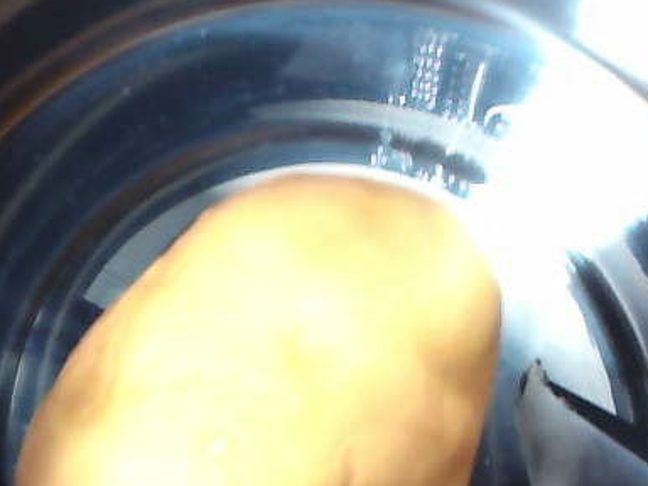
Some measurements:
If I'm looking through this camera, how far away is the point at 98,478?
Answer:
8.5 cm
Give the 3D distance separating the point at 333,442 and the point at 385,194.
Answer:
3.5 cm
Distance of the point at 211,302 from the lens?
Answer:
9.3 cm
Could you work out the distance between the point at 70,181 and the potato located at 265,399?
Answer:
8.4 cm
